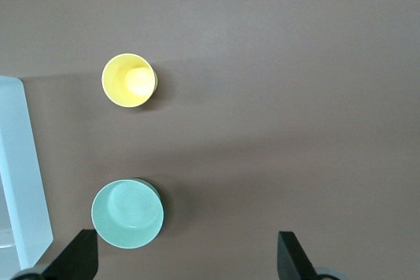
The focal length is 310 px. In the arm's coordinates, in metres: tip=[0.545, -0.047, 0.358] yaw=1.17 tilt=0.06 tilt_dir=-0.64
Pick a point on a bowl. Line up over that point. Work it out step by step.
Bowl: pixel (127, 212)
Where the gripper would land: (205, 124)
Offset right in the image ~ -0.142 m
Offset up in the image ~ -0.156 m
Image right, in the arm's axes = (cos(yaw), sin(yaw)) = (cos(1.17), sin(1.17)) = (0.390, 0.921)
Image up, in the arm's axes = (-sin(yaw), cos(yaw)) = (-0.921, 0.390)
Move = offset right * image right + offset up * image up = -0.142 * (0.390, 0.921) + (-0.156) * (-0.921, 0.390) = (0.088, -0.192) m
Target = tip + move = (0.545, -0.047) + (0.088, -0.192) = (0.633, -0.239) m
Length of the move = sqrt(0.088**2 + (-0.192)**2) = 0.211 m
Already lined up (within 0.02 m)? 0.211 >= 0.02, so no
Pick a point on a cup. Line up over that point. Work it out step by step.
Cup: pixel (129, 80)
Where the gripper would land: (205, 124)
Offset right in the image ~ -0.125 m
Offset up in the image ~ 0.078 m
Image right, in the arm's axes = (cos(yaw), sin(yaw)) = (cos(1.17), sin(1.17)) = (0.390, 0.921)
Image up, in the arm's axes = (-sin(yaw), cos(yaw)) = (-0.921, 0.390)
Move = offset right * image right + offset up * image up = -0.125 * (0.390, 0.921) + 0.078 * (-0.921, 0.390) = (-0.121, -0.085) m
Target = tip + move = (0.545, -0.047) + (-0.121, -0.085) = (0.424, -0.132) m
Length of the move = sqrt((-0.121)**2 + (-0.085)**2) = 0.148 m
Already lined up (within 0.02 m)? 0.148 >= 0.02, so no
